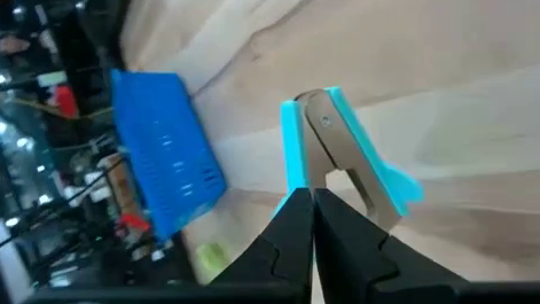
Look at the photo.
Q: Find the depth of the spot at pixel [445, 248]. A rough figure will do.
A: 6 in
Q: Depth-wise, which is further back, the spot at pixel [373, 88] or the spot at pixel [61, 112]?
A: the spot at pixel [61, 112]
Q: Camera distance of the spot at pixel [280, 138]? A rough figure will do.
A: 10 in
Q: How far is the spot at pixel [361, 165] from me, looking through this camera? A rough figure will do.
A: 5 in
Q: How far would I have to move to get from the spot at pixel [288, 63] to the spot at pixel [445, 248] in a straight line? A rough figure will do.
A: 5 in
